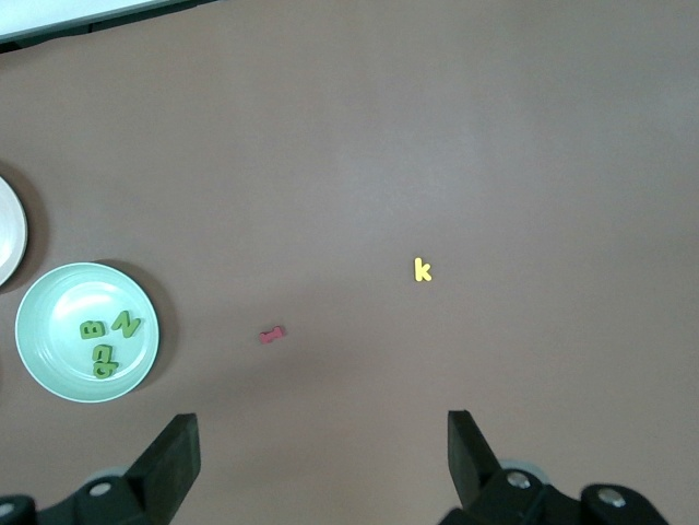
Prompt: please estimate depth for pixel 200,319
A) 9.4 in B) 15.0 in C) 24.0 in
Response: C

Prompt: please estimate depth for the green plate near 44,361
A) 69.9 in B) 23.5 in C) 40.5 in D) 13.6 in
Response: B

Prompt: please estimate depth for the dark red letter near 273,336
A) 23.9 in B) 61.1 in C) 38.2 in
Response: A

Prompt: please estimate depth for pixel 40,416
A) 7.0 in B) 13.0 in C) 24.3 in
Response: C

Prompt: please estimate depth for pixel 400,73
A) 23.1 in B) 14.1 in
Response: A

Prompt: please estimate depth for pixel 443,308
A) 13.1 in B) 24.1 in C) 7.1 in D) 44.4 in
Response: B

